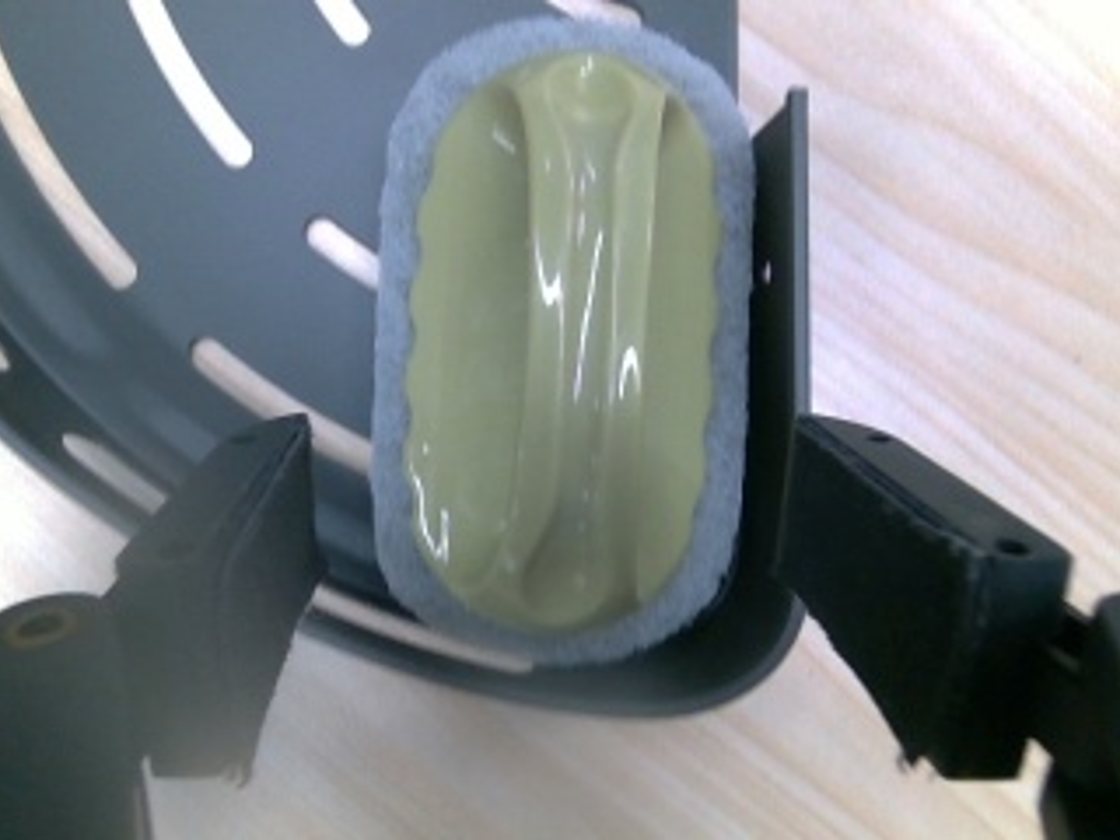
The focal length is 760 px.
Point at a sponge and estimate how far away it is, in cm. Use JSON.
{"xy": [561, 316], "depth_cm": 14.2}
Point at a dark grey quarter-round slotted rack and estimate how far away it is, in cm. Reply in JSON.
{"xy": [99, 379], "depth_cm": 18.5}
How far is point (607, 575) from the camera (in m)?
0.146
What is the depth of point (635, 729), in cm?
19.3
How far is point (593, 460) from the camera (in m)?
0.142
